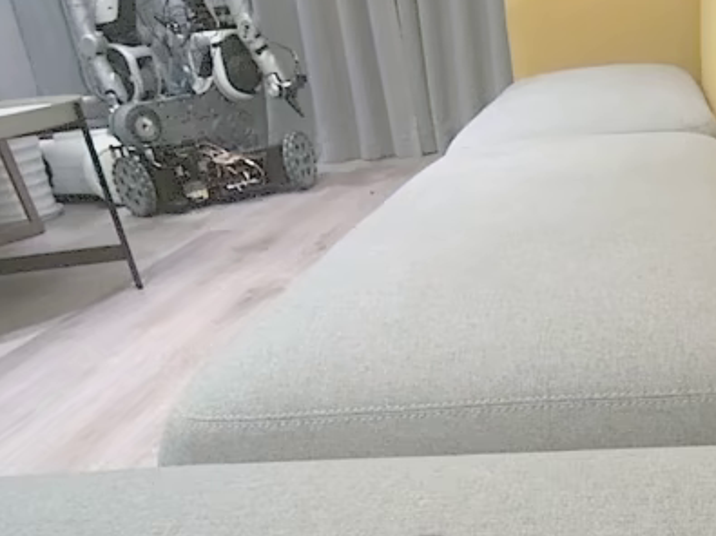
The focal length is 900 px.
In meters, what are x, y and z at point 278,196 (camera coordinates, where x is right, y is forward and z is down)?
(-0.265, 3.575, -0.239)

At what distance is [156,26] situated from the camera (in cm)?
393.3

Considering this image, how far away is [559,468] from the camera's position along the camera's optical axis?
19.47 inches

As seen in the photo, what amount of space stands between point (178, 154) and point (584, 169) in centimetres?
248.8

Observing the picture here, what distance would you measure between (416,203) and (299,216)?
1.94m

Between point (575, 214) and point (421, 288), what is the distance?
276mm

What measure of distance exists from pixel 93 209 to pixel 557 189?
9.355 ft

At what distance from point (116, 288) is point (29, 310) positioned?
0.684 feet

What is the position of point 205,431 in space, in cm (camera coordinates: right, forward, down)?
(-12.1, 77.0, 13.3)

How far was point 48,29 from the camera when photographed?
4.31m

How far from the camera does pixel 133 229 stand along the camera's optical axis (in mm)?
3393

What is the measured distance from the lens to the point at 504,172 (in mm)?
1348

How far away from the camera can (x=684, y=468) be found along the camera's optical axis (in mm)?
460

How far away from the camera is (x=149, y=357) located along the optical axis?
2.05 metres

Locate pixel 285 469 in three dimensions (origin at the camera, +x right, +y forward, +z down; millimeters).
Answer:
(-46, 572, 123)

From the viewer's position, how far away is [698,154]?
1.38 metres

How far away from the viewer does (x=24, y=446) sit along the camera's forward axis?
5.566 feet
